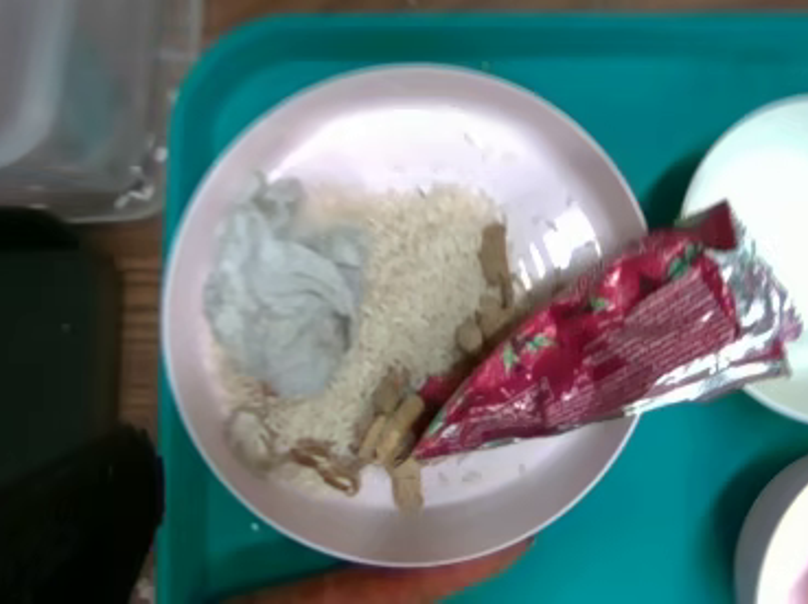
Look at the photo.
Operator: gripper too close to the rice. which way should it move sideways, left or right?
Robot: right
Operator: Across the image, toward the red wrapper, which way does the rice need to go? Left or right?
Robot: right
